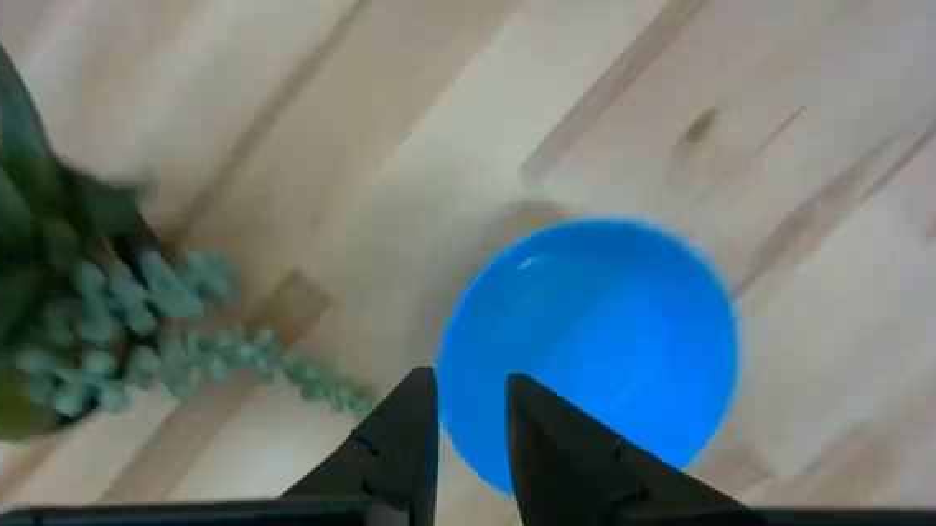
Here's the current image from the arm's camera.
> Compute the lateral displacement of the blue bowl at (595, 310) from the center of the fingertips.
Estimate: 6.8 cm right.
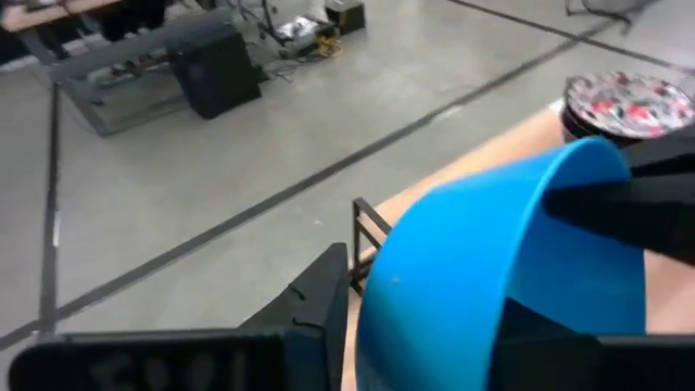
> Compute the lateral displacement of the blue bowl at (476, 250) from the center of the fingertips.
Estimate: 1.4 cm right.
